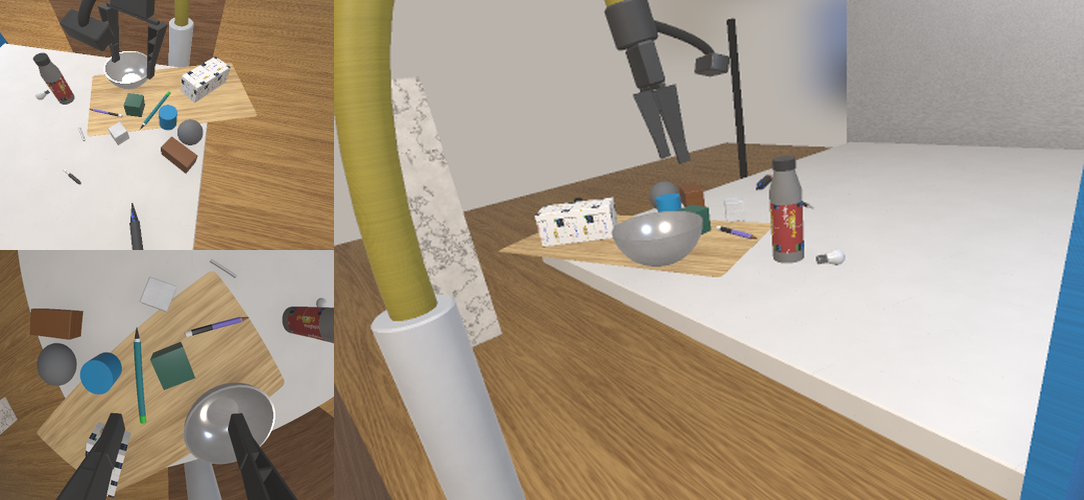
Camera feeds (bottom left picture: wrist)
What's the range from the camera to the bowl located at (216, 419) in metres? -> 0.274 m
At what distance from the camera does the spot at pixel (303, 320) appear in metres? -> 0.177 m
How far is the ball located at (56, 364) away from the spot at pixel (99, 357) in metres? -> 0.056 m
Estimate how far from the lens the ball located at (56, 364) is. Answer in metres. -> 0.197 m
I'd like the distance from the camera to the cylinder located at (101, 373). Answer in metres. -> 0.207 m
